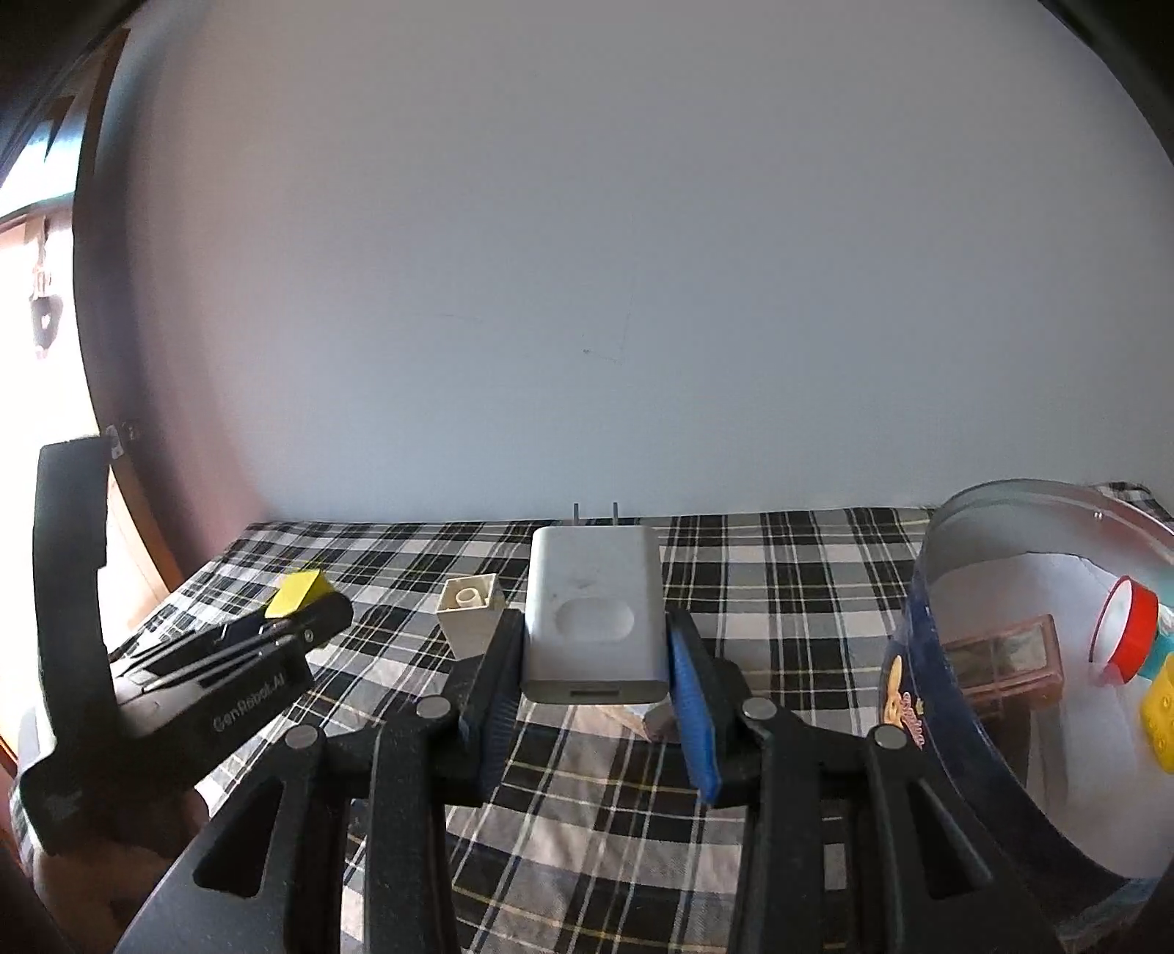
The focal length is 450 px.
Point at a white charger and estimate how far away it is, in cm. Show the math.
Position in the image: (596, 647)
Endpoints: (525, 614), (664, 614)
Apparent size = 664 - 525 = 139 px
True size ≈ 3.5 cm
Depth = focal length × true size / apparent size = 450 × 3.5 / 139 = 11.3 cm
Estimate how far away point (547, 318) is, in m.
0.31
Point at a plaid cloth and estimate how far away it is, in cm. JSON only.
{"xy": [593, 846], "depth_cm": 14.0}
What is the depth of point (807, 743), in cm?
6.4
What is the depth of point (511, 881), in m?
0.13
